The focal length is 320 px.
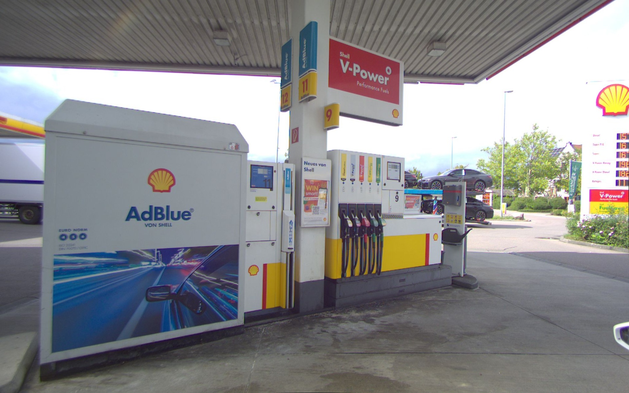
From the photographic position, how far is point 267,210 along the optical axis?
3.94 metres

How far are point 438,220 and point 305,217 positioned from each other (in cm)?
283

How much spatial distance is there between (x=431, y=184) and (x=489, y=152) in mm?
58664

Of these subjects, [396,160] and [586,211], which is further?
[586,211]

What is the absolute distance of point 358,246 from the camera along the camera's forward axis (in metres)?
4.71

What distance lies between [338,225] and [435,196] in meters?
2.73

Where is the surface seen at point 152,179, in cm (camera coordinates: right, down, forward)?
(-159, -18, 311)

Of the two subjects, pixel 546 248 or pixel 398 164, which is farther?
pixel 546 248

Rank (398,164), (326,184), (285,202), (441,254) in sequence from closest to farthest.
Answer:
(285,202) < (326,184) < (398,164) < (441,254)

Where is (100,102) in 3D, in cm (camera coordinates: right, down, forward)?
(-194, -83, 289)

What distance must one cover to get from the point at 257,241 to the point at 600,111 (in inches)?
707

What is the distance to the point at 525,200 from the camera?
5104 cm

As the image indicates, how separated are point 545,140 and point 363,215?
6544cm

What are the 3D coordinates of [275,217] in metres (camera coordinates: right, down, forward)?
(-0.52, 0.23, 4.01)

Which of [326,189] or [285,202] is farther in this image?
[326,189]

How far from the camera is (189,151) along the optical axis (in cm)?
329

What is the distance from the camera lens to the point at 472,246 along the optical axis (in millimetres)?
11288

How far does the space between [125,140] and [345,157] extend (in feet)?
8.77

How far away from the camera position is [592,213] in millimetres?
14828

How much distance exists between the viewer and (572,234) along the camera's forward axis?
14003 millimetres

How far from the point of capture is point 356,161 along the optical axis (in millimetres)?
4643

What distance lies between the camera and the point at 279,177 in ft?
12.9

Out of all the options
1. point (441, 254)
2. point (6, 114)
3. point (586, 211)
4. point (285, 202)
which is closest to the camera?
point (285, 202)
